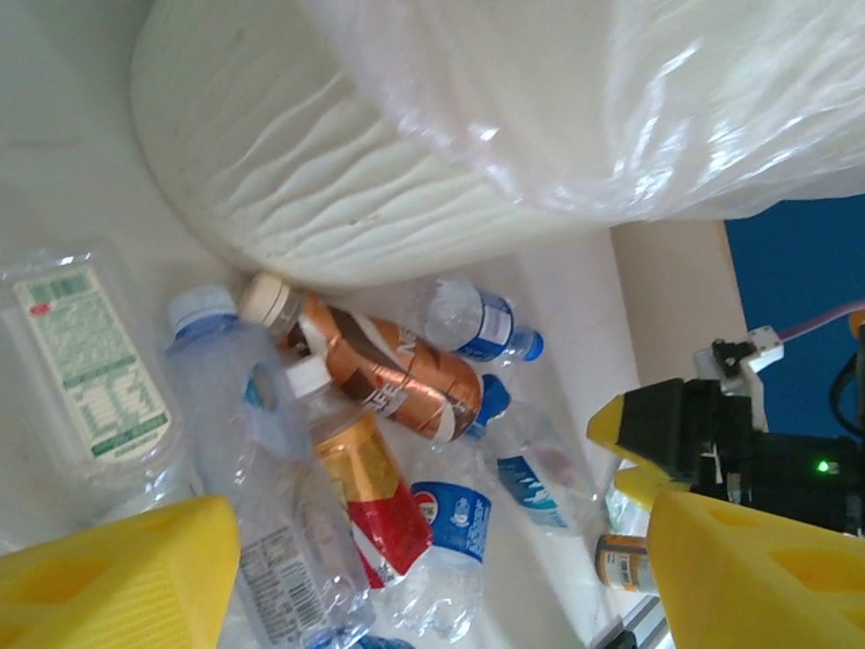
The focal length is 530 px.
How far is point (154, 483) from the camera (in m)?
0.22
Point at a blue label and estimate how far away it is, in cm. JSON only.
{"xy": [454, 510], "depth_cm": 34.3}
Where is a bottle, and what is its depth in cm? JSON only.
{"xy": [302, 580], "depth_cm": 22.0}
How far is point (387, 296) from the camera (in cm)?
37.8
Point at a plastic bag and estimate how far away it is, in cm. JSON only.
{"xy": [619, 111], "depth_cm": 12.9}
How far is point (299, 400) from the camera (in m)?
0.28
